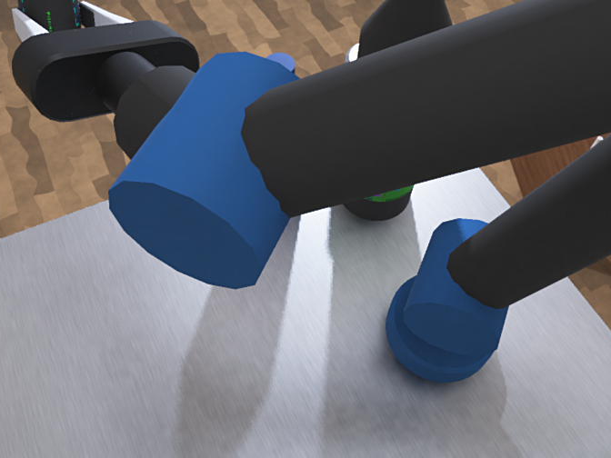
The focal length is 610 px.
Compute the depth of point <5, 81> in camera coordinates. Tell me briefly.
78.1 in.

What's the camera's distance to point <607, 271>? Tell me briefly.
66.7 in.

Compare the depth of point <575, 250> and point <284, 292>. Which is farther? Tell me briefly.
Point <284, 292> is further.

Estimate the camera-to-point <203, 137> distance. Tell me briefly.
About 11.2 in from the camera.

